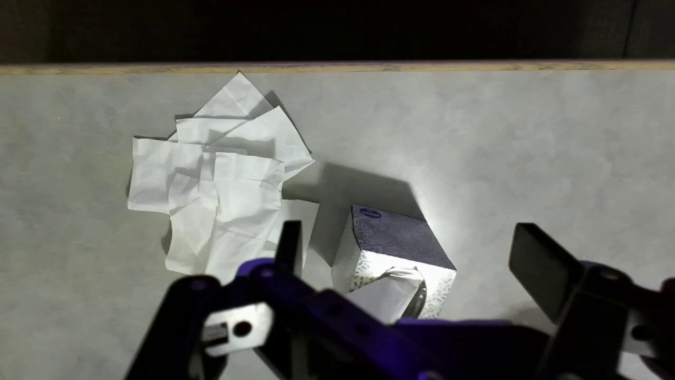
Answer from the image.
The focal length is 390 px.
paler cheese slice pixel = paler cheese slice not visible
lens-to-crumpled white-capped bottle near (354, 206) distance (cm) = not in frame
camera depth of the box near (398, 239) (cm) = 46.2
the table near (553, 132) camera depth (cm) = 50.8
tissue visible = true
